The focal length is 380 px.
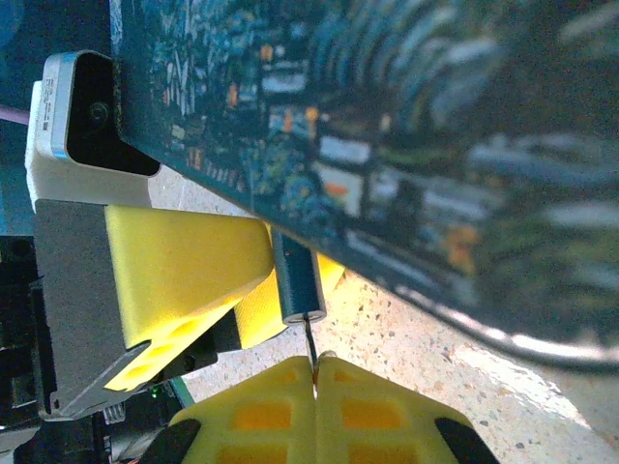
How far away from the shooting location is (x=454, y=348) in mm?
111

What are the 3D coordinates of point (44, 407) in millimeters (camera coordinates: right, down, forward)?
(-79, 51, 111)

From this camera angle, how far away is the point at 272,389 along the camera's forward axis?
0.242ft

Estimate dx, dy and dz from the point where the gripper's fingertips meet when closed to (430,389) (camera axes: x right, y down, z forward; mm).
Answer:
(37, 14, 27)

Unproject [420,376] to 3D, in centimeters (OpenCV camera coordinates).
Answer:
(3.6, 4.6, 12.3)

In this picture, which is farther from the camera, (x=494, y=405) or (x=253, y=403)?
(x=494, y=405)

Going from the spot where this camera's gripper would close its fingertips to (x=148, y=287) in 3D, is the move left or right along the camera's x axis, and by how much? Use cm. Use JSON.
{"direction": "left", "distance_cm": 3.9}

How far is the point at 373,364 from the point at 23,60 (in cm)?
68.0

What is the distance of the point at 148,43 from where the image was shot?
0.086m

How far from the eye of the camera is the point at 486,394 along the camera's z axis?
0.103 m

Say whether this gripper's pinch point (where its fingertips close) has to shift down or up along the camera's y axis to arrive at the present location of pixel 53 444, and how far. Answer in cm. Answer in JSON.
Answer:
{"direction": "down", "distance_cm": 15.6}

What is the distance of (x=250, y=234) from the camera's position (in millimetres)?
97

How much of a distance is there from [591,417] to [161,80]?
118 mm

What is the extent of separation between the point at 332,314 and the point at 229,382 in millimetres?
151

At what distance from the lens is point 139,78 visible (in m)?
0.097

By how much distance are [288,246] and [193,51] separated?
0.050 meters

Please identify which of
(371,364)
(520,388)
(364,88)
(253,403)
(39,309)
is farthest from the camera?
(371,364)

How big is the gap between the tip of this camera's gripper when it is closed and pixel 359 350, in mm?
59

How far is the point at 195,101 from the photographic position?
0.205 feet

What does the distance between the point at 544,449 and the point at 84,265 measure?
0.121 m

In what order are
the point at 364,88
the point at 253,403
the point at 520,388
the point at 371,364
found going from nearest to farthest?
1. the point at 364,88
2. the point at 253,403
3. the point at 520,388
4. the point at 371,364

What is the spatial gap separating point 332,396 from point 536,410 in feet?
0.189

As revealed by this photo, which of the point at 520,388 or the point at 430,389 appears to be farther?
the point at 430,389

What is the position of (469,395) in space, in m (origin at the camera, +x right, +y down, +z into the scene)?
(0.046, 0.046, 0.108)

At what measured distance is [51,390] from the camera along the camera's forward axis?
0.374 ft

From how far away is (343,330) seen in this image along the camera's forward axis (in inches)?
6.13

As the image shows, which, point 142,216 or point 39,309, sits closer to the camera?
point 142,216
